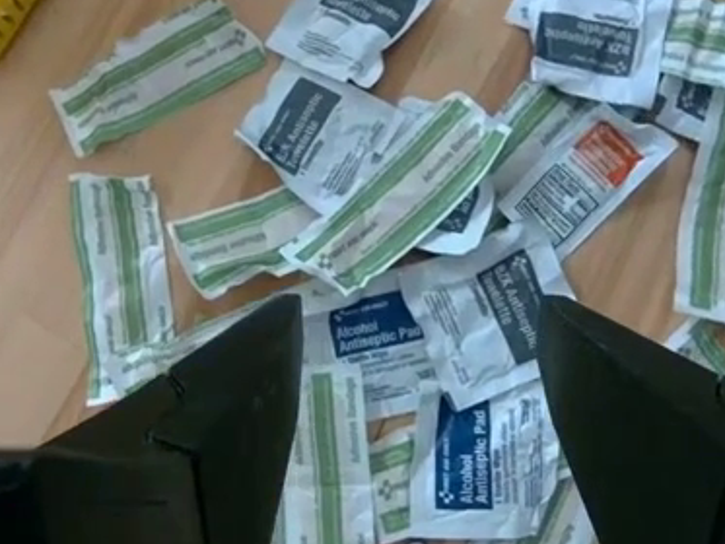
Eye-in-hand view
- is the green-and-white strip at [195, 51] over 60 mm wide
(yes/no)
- no
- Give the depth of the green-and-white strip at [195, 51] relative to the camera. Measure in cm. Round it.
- The camera is 25 cm from the green-and-white strip at [195, 51].
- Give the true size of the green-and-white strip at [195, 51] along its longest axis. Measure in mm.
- I make the green-and-white strip at [195, 51] about 82 mm.
